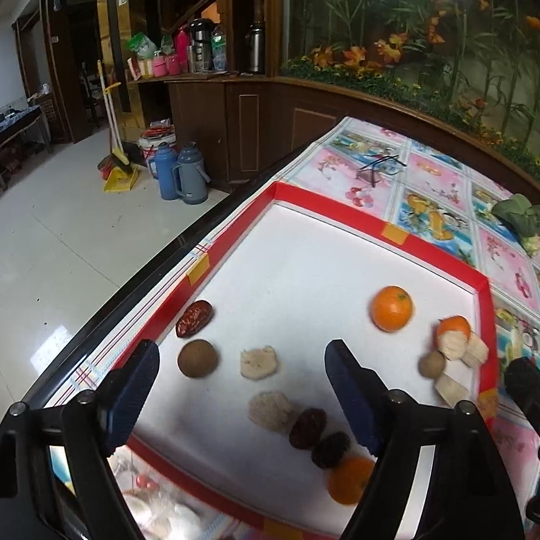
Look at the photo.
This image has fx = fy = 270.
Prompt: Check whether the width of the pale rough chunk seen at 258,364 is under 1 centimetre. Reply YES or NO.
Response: NO.

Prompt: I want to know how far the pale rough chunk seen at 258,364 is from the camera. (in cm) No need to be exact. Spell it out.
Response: Seventeen centimetres.

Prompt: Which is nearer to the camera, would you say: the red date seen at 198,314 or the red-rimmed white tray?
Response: The red date.

